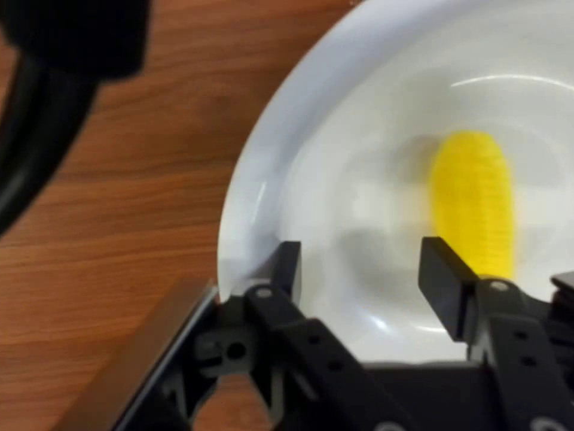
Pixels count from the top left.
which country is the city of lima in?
peru

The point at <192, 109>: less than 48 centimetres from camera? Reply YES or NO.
YES

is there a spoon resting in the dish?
no, there's no spoon in it.

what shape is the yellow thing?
it's a long, rounded oval.

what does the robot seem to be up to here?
picking up or placing toy food

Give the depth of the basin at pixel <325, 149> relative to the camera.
18.3 centimetres

